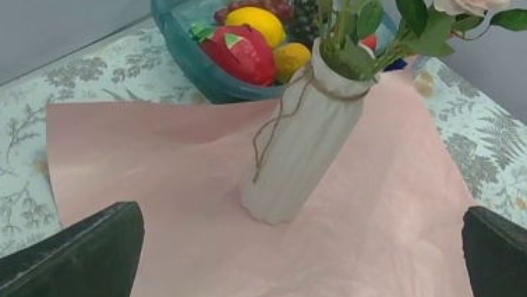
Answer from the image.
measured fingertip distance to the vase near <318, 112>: 37.7 cm
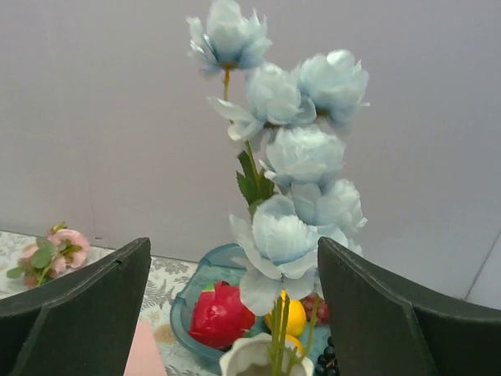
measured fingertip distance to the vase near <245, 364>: 15.2 cm
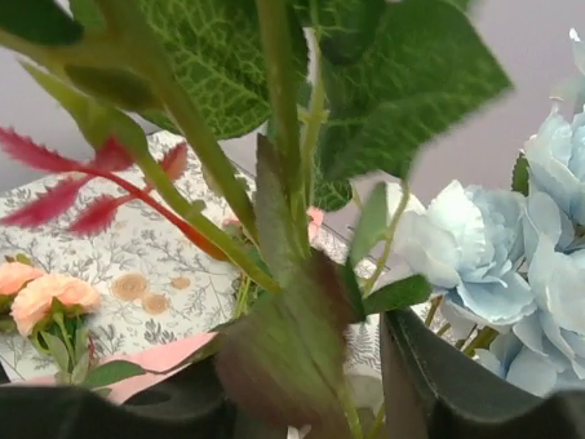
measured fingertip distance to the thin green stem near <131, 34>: 9.2 cm
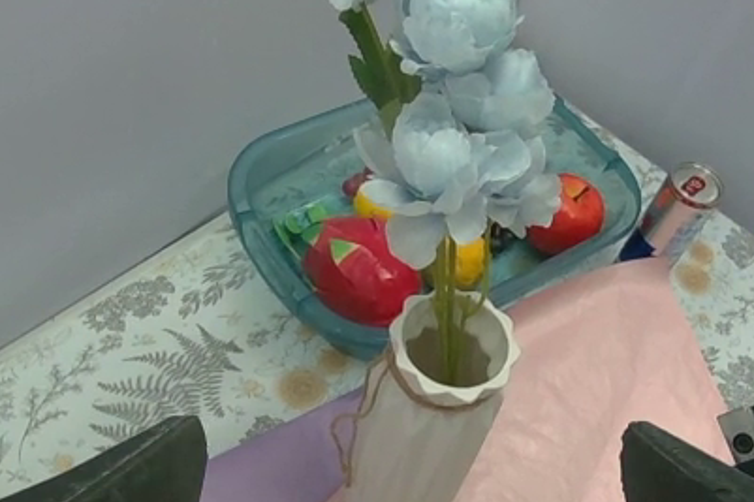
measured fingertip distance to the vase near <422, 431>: 26.9 cm
